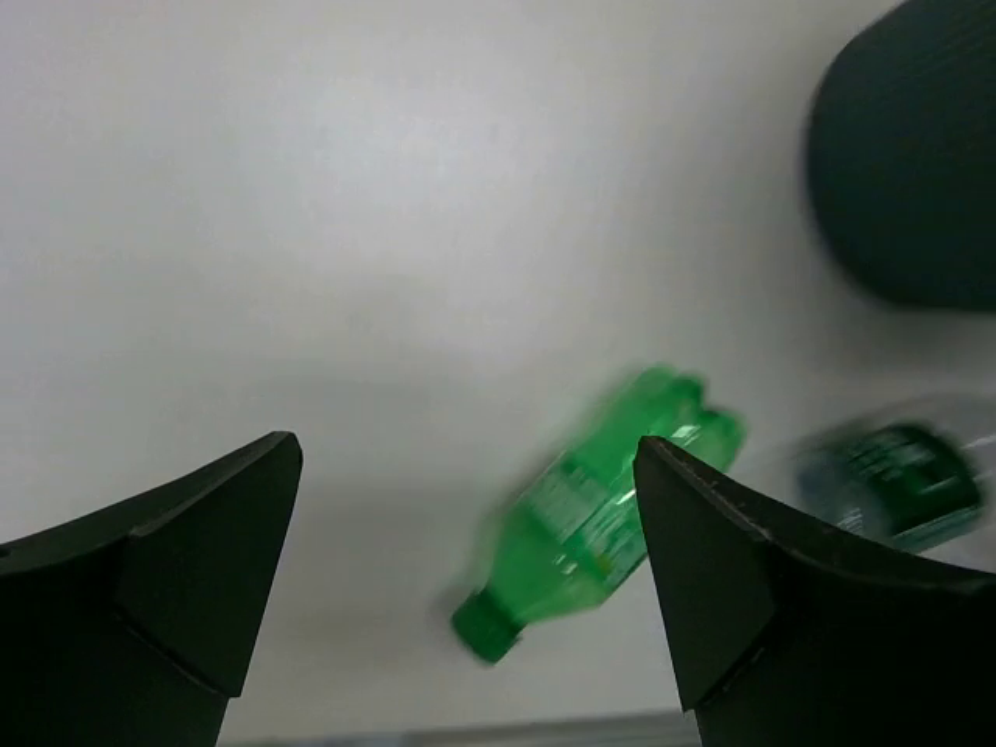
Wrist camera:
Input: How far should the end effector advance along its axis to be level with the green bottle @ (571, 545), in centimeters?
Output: roughly 2.8 cm
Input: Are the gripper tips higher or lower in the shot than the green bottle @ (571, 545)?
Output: higher
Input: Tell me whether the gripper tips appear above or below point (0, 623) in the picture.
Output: above
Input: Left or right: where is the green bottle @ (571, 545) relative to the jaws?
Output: right
